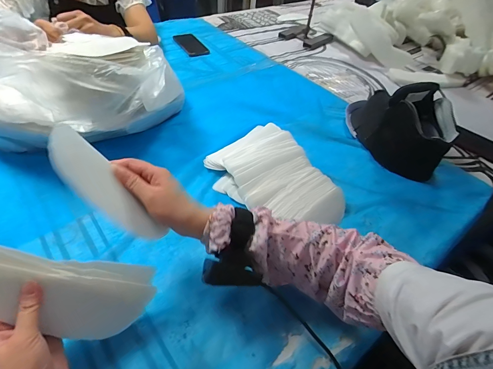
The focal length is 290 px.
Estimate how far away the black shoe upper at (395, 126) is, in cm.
66.0
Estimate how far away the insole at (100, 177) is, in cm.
33.4
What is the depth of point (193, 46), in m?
1.034
